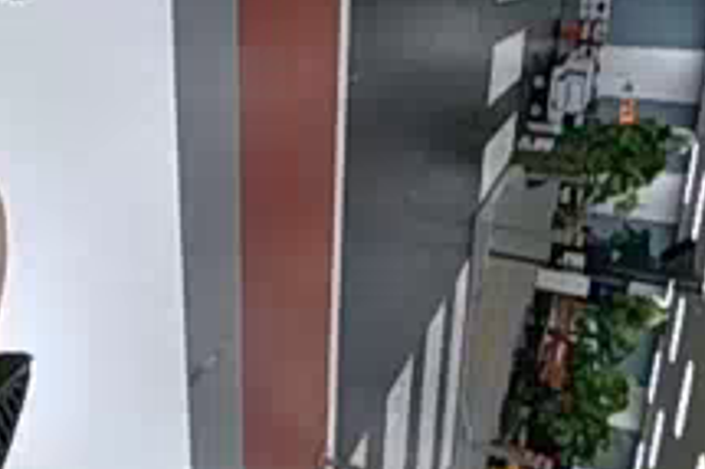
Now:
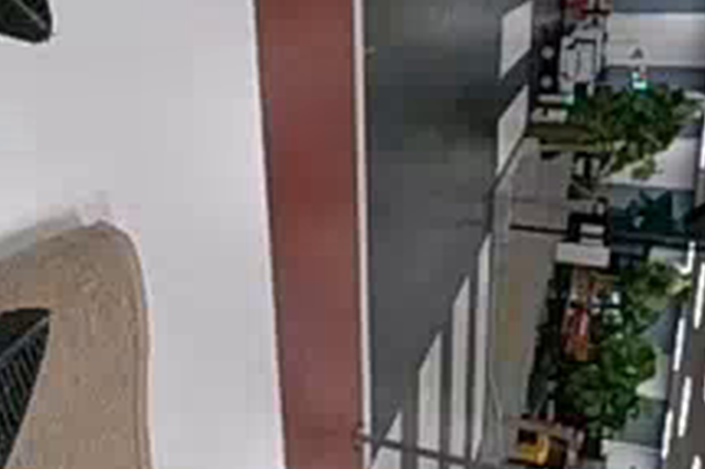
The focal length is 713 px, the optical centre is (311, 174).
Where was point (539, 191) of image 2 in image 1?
[522, 219]
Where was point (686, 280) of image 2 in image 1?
[664, 313]
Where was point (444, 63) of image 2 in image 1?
[430, 90]
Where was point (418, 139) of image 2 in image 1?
[401, 162]
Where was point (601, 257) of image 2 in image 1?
[581, 286]
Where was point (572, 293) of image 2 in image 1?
[550, 320]
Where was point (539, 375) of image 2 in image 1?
[513, 401]
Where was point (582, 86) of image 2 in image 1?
[570, 117]
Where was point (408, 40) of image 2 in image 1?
[394, 66]
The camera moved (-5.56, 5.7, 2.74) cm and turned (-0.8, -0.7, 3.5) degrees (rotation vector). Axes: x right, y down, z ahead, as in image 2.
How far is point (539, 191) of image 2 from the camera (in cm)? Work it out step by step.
In image 1: (522, 219)
Lens distortion: small
Corrected for the turn = (522, 219) rotated by (0.8, 0.7, -3.5) degrees = (533, 196)
Shift in x = 533 - 539 = -6 px, too small to triangulate
Depth by eye ≈ 897.5 cm
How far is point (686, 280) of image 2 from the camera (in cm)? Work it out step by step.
In image 1: (664, 313)
Lens distortion: small
Corrected for the turn = (664, 313) rotated by (0.8, 0.7, -3.5) degrees = (682, 281)
Shift in x = 682 - 686 = -4 px, too small to triangulate
Depth by eye ≈ 1271.8 cm
